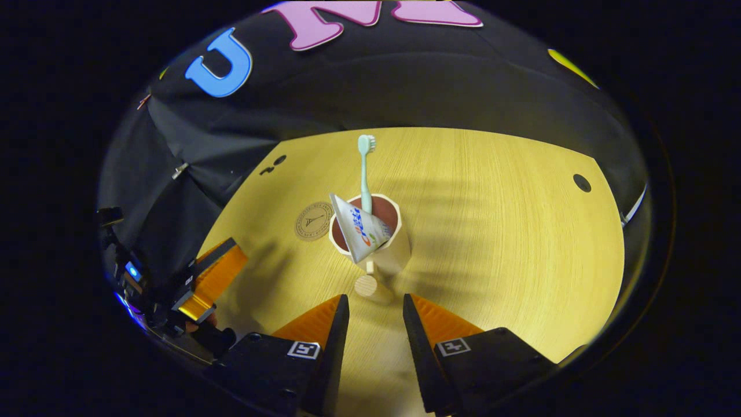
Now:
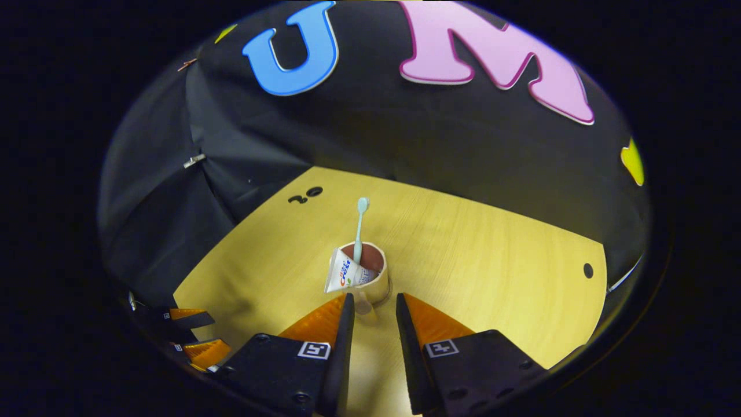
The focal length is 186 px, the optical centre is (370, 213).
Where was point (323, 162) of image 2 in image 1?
[287, 135]
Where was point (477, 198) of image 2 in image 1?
[419, 125]
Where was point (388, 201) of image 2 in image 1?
[336, 149]
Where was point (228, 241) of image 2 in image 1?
[221, 222]
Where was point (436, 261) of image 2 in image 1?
[374, 185]
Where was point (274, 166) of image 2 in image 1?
[247, 152]
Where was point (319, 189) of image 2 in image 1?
[284, 156]
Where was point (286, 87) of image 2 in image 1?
[228, 88]
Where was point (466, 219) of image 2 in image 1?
[408, 144]
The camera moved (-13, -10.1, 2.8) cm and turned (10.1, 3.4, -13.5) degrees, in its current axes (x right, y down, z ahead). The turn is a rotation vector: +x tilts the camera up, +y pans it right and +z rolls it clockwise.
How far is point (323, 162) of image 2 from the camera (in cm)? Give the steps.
Same point in image 1: (287, 135)
Lens distortion: too large to triangulate
Estimated depth: about 59.3 cm
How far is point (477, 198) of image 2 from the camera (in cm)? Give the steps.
Same point in image 1: (419, 125)
Lens distortion: too large to triangulate
Estimated depth: about 42.1 cm
